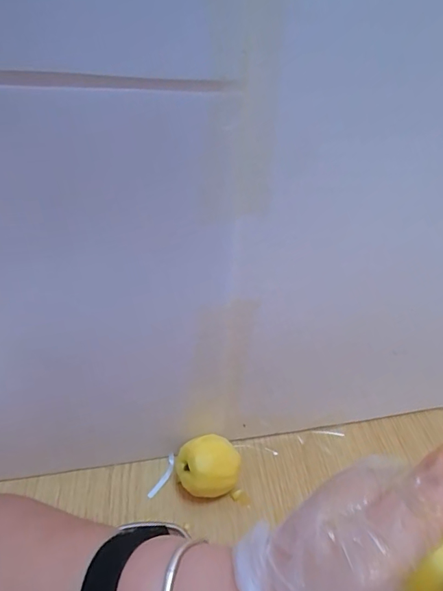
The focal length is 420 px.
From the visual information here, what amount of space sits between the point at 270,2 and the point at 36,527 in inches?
12.15

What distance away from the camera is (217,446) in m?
0.369

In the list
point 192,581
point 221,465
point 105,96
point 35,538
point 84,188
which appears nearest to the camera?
point 192,581

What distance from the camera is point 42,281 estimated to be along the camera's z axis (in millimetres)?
371

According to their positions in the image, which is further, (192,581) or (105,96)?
(105,96)

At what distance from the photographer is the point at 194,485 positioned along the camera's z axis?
1.170 ft

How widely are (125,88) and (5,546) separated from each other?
25.0 cm

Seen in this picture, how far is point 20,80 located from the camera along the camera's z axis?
0.195 metres

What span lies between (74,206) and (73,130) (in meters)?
0.084

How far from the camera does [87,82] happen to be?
202 millimetres

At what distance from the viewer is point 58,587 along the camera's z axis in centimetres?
21.8

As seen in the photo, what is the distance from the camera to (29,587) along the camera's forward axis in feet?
0.708

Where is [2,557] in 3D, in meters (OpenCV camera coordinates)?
(-0.118, 0.141, 0.227)

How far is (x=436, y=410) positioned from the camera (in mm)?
470

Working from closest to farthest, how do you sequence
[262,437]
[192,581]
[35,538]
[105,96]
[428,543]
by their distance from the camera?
[428,543], [192,581], [105,96], [35,538], [262,437]

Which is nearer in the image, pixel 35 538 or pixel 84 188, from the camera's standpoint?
pixel 35 538

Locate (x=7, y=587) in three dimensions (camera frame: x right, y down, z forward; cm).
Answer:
(-10.9, 14.9, 21.5)

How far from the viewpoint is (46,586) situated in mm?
218

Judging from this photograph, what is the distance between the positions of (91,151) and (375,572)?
24.7cm

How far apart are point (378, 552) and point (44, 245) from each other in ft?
1.012

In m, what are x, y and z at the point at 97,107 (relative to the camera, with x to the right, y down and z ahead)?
(-0.063, -0.096, 0.215)

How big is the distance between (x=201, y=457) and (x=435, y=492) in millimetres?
231

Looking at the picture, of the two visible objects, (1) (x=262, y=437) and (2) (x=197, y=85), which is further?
(1) (x=262, y=437)
